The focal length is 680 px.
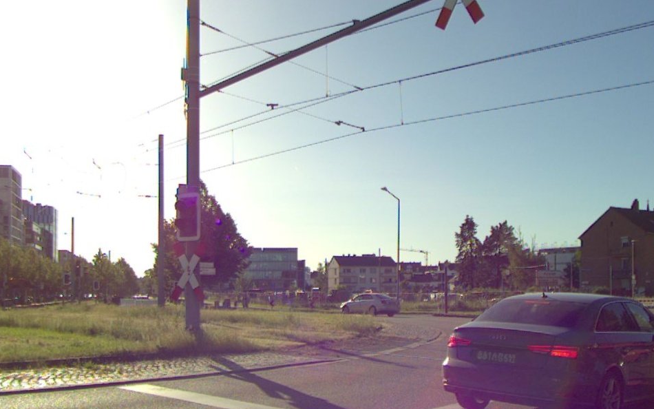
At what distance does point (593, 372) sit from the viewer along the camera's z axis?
7136 mm

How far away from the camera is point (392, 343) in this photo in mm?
15856

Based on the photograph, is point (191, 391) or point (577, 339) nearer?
point (577, 339)

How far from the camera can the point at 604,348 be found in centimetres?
738

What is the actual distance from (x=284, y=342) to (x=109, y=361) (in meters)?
5.26

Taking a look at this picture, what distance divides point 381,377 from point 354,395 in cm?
192

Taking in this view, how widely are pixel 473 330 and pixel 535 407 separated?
93 centimetres

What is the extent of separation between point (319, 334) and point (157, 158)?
18.9 meters

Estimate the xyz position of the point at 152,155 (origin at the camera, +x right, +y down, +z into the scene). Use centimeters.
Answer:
(-869, -232, 3338)

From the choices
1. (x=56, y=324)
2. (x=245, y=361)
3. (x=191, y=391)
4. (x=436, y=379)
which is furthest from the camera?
(x=56, y=324)

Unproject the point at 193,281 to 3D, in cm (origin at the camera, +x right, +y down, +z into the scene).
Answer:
(-288, 158, 1420)

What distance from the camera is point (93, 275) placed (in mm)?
72194

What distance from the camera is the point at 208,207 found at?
78386 mm

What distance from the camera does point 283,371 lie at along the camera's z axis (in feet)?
35.4

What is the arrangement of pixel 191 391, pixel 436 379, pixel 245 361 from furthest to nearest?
pixel 245 361, pixel 191 391, pixel 436 379

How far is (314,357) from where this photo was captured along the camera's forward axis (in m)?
12.8

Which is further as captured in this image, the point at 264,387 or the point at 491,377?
the point at 264,387

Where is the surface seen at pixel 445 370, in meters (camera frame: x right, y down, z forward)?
(1.22, 1.66, 7.04)

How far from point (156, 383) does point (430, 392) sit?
3.92m

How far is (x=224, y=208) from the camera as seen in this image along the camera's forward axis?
258 ft

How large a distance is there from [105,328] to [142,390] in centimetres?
809

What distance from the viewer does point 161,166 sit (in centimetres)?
3333
